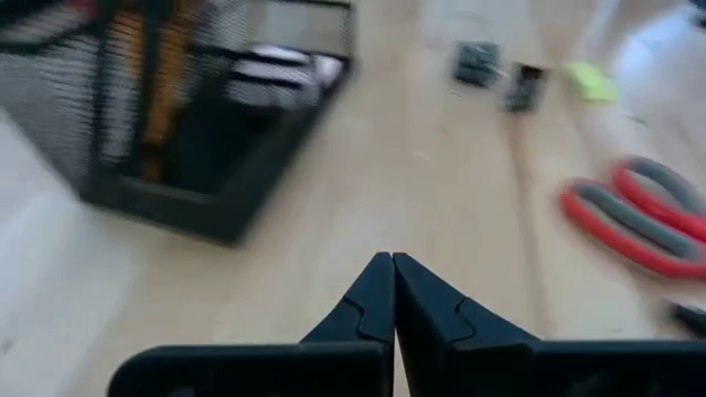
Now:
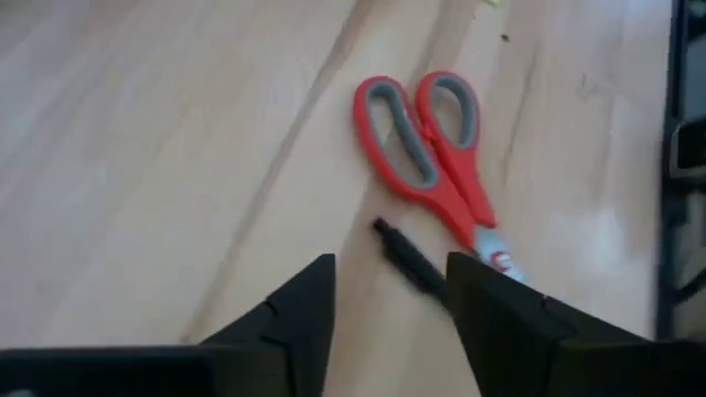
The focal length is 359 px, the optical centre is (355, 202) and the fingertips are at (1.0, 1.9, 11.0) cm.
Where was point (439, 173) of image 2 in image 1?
[695, 242]
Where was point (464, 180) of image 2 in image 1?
out of view
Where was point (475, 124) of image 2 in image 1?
[692, 191]
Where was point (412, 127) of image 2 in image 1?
[636, 212]
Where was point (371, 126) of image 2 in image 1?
[600, 221]
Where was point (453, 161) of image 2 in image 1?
[699, 227]
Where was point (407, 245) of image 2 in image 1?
out of view
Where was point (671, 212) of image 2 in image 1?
out of view
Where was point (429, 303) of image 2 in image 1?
out of view
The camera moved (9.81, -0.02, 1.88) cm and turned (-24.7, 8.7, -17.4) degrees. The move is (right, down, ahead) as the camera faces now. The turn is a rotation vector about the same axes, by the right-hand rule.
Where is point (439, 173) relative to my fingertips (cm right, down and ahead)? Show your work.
Same point in image 1: (695, 242)
Lens distortion: small
Without the rotation = (695, 242) rotated by (24.7, -8.7, 17.4) degrees = (600, 173)
Disparity in x = 600 - 439 = 161 px
Pixels from centre = 600 - 355 = 245 px
Depth = (focal length · move right - pixels from centre · move ahead) / disparity = (359 · 9.81 - 245 · 1.88) / 161 = (3521.79 - 460.6) / 161 = 3061.19 / 161 = 19.0 cm
Right of the camera = (x - centre x) · depth / focal length = (439 - 355) · 19.0 / 359 = 4.4 cm
Down from the camera = (y - centre y) · depth / focal length = (173 - 202) · 19.0 / 359 = -1.5 cm
From the fingertips = (right, down, depth) - fingertips = (4.4, -1.5, 19.0) - (1.0, 1.9, 11.0) = (3.4, -3.4, 8.0) cm
Would closing now pinch that exact spot? no
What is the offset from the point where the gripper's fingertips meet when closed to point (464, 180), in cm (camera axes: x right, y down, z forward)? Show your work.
Same point in image 1: out of view, so can't triangulate
Depth ≈ 18.6 cm
Right of the camera = (x - centre x) · depth / focal length = (464 - 355) · 18.6 / 359 = 5.6 cm
Down from the camera = (y - centre y) · depth / focal length = (180 - 202) · 18.6 / 359 = -1.1 cm
From the fingertips = (right, down, depth) - fingertips = (5.6, -1.1, 18.6) - (1.0, 1.9, 11.0) = (4.6, -3.0, 7.6) cm
Would closing now pinch that exact spot? no
